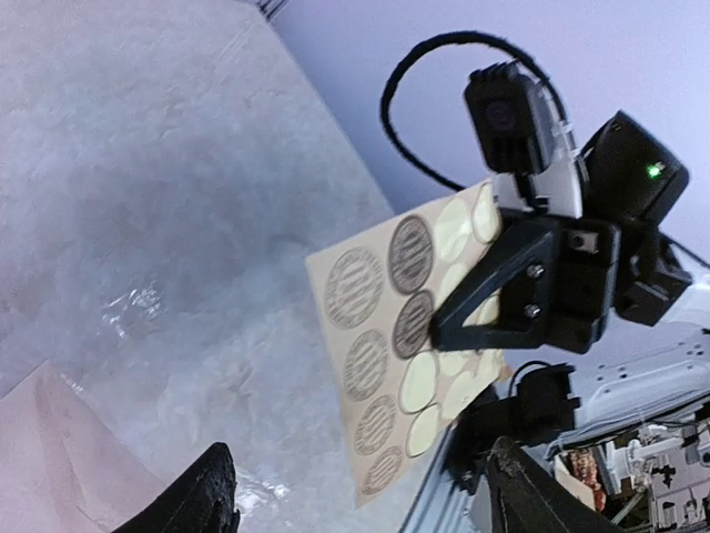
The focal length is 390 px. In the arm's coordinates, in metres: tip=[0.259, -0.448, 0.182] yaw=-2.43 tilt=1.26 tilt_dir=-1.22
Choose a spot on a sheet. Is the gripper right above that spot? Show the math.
Sheet: pixel (361, 333)
Going straight down, the gripper lands at: (147, 476)
Offset right in the picture ≈ 0.007 m
Offset up in the picture ≈ 0.042 m
Picture right, in the arm's axes = (cos(yaw), sin(yaw)) = (cos(-2.43), sin(-2.43)) = (-0.757, -0.653)
Picture up, in the arm's axes = (-sin(yaw), cos(yaw)) = (0.653, -0.757)
Move = offset right × picture right + offset up × picture up = 0.007 × (-0.757, -0.653) + 0.042 × (0.653, -0.757) = (0.022, -0.036) m
Goal = tip + move = (0.259, -0.448) + (0.022, -0.036) = (0.281, -0.484) m
Distance to move = √(0.022² + (-0.036)²) = 0.042 m
Lined up (within 0.02 m)? 0.042 ≥ 0.02, so no
